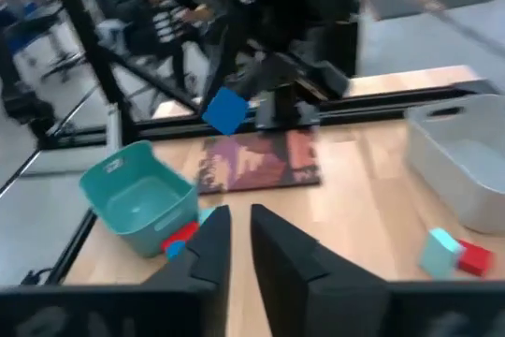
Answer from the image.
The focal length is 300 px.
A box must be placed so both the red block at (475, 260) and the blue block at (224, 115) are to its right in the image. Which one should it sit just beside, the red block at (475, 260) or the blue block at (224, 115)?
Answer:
the blue block
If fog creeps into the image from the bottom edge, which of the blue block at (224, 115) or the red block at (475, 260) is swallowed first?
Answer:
the red block
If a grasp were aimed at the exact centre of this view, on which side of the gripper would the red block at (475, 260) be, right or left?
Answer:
right
